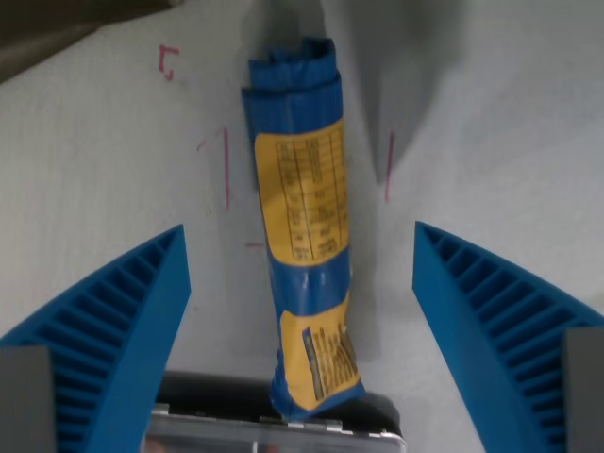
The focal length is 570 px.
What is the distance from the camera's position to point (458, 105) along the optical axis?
219mm

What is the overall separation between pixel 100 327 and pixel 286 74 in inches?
4.06

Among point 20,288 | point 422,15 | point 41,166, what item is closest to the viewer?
point 422,15

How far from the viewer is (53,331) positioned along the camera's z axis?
0.334 feet

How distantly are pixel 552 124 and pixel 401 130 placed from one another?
0.058 m

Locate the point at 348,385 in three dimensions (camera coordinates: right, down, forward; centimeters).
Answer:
(1.9, 6.6, 24.5)

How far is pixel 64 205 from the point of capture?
0.232 meters

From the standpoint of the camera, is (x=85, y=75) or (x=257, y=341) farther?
(x=257, y=341)

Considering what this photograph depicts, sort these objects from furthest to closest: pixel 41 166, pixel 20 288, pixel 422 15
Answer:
pixel 20 288
pixel 41 166
pixel 422 15

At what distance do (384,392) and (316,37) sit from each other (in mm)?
166

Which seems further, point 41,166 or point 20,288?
point 20,288

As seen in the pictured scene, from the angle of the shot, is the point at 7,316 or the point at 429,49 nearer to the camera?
the point at 429,49

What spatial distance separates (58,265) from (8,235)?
2.3 cm

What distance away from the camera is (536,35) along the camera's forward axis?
0.685 ft

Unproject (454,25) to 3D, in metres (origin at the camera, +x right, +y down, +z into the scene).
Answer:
(0.054, -0.075, 0.206)

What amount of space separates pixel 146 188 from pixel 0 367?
14.7 centimetres

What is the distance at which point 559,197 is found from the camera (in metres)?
0.236

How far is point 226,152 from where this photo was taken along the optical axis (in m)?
0.224

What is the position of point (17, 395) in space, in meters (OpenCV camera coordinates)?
(-0.043, 0.025, 0.087)

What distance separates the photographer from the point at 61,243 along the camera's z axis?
0.239 meters

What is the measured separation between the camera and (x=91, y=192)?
0.230 m

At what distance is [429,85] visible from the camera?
21.5cm
